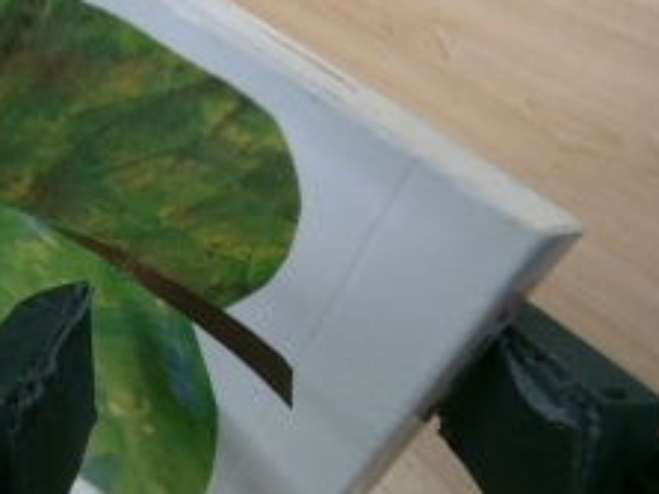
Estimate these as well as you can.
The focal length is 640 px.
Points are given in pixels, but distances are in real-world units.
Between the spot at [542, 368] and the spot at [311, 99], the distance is 41 mm.
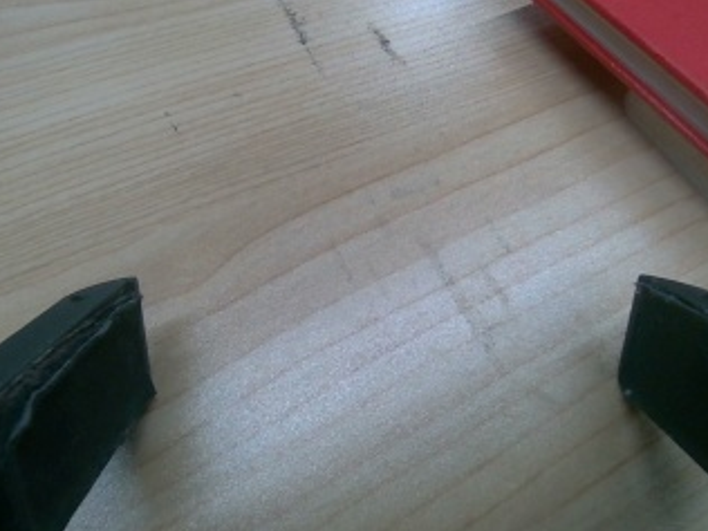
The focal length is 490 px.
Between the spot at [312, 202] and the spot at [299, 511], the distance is 66 mm.
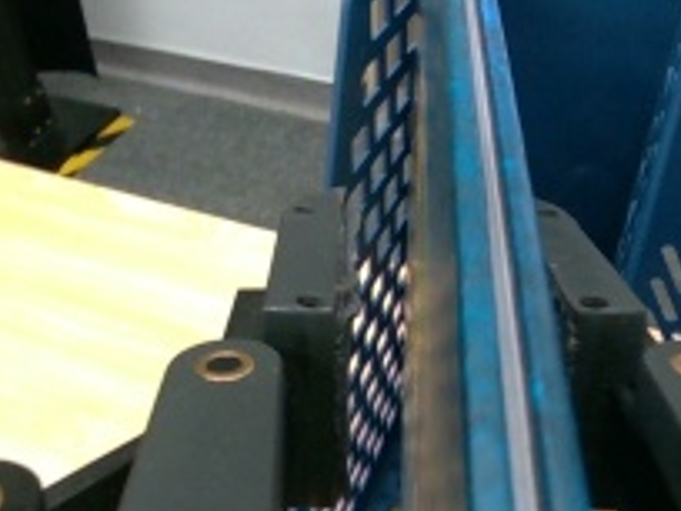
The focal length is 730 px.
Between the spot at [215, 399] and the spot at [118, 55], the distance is 1947 mm.
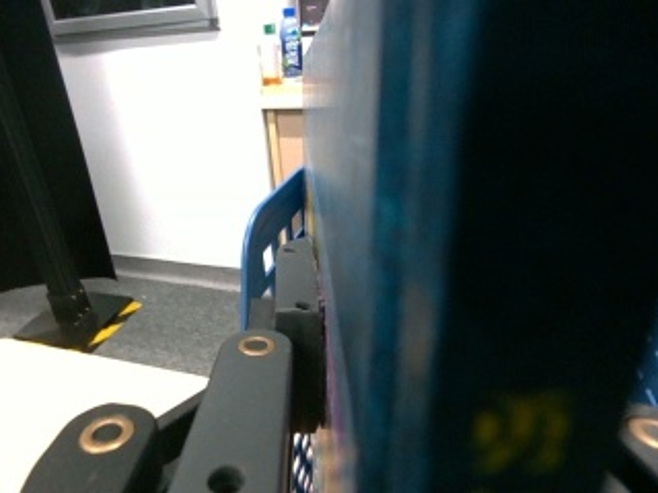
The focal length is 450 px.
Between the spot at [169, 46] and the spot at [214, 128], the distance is 280 mm.
